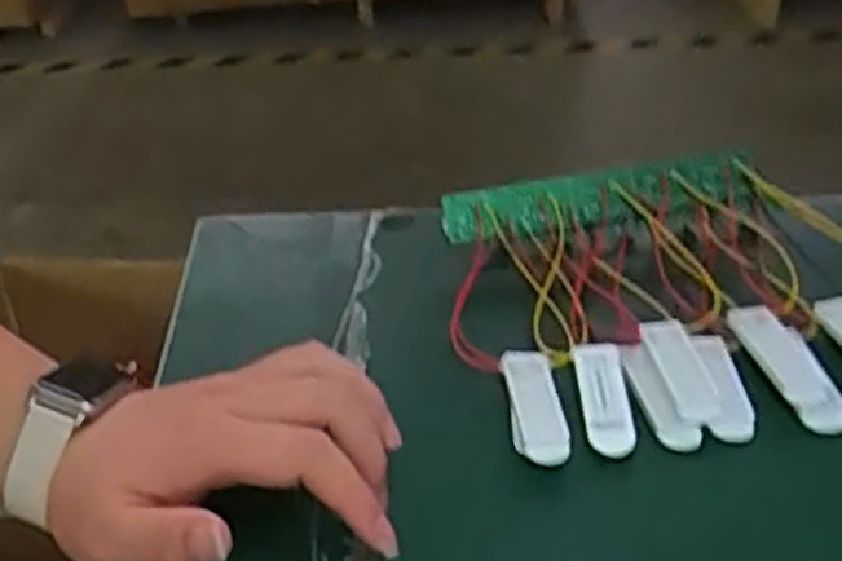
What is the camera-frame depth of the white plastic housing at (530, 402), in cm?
45.0
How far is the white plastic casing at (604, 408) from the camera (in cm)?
45.0
